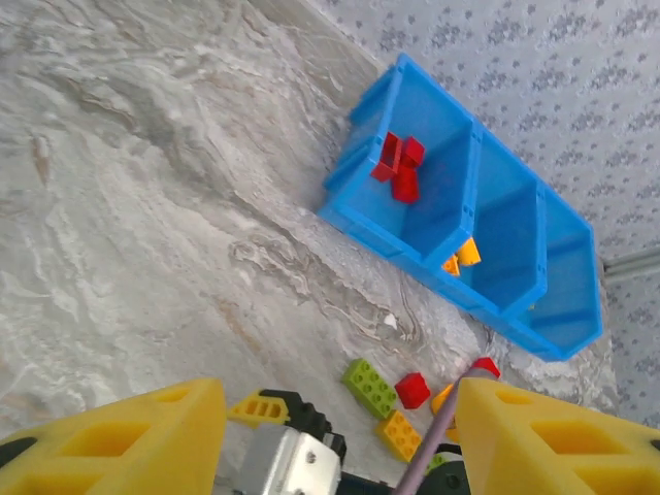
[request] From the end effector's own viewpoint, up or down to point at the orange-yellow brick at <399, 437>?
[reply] Down
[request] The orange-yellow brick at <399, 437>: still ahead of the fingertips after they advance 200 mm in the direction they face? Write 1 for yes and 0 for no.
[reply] 1
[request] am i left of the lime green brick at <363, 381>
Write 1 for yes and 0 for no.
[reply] 1
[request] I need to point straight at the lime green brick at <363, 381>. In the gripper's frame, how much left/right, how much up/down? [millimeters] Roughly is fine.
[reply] Right: 27 mm, down: 252 mm
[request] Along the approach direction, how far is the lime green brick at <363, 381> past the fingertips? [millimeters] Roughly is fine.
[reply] 270 mm
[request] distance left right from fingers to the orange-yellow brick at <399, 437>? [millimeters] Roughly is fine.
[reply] Right: 67 mm
